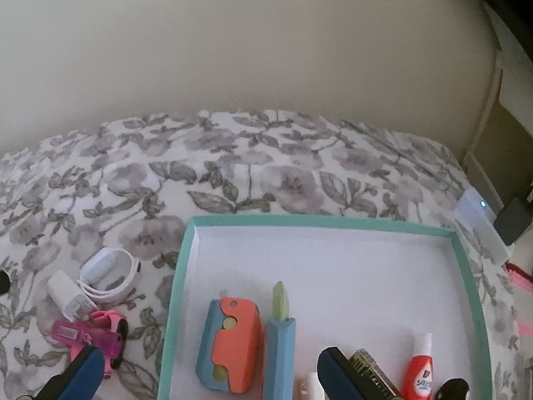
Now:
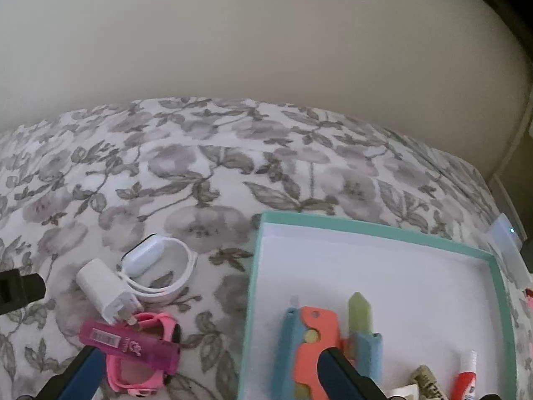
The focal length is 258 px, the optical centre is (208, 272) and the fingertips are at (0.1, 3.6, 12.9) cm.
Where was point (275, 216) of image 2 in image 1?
[204, 220]
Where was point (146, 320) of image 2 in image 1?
[99, 317]
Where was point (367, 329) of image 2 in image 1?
[281, 314]
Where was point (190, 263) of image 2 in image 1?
[133, 268]
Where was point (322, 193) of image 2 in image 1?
[260, 192]
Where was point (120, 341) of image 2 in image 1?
[77, 334]
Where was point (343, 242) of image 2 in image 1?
[275, 236]
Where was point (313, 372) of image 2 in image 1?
[231, 355]
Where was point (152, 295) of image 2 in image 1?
[102, 296]
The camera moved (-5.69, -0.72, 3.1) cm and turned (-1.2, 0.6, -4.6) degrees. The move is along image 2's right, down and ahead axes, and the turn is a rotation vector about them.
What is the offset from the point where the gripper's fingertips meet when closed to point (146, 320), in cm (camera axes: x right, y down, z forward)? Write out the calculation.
In image 1: (99, 317)
Lens distortion: too large to triangulate
Depth by eye ≈ 18.1 cm
Right of the camera ≈ -4.5 cm
Down from the camera ≈ 3.5 cm
Offset = (right, down, depth) − fingertips = (-4.5, 3.5, 18.1) − (0.1, 3.6, 12.9) = (-4.6, -0.1, 5.2) cm
Is that point where the fingertips would close? no
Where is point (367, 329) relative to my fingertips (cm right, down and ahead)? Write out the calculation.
In image 1: (281, 314)
Lens distortion: too large to triangulate
Depth by eye ≈ 13.8 cm
Right of the camera ≈ 10.0 cm
Down from the camera ≈ 3.6 cm
Offset = (right, down, depth) − fingertips = (10.0, 3.6, 13.8) − (0.1, 3.6, 12.9) = (9.9, 0.0, 0.9) cm
Is that point where the fingertips would close? no
